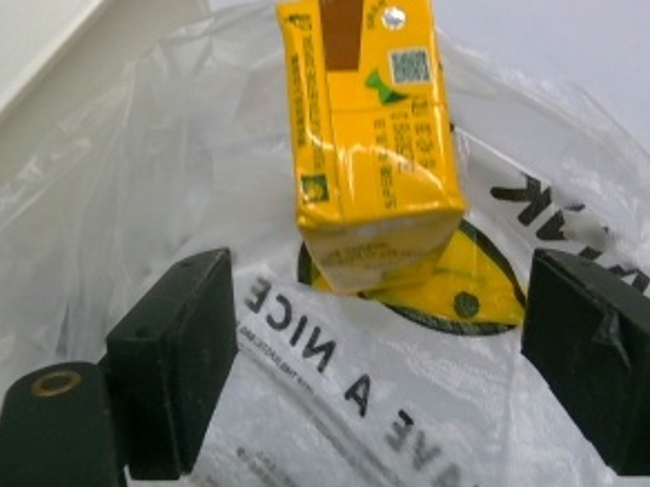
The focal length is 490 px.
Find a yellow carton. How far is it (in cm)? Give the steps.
Pixel: (372, 145)
Opposite edges: (292, 149), (449, 134)
Apparent span = sqrt((449 - 292)^2 + (149 - 134)^2) = 158 px
Actual span: about 3.8 cm
Depth = focal length * actual span / apparent span = 490 * 3.8 / 158 = 11.8 cm
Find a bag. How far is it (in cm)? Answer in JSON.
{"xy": [159, 223], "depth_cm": 21.2}
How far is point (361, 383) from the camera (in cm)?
20.6
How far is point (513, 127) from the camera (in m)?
0.20
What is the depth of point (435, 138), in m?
0.11
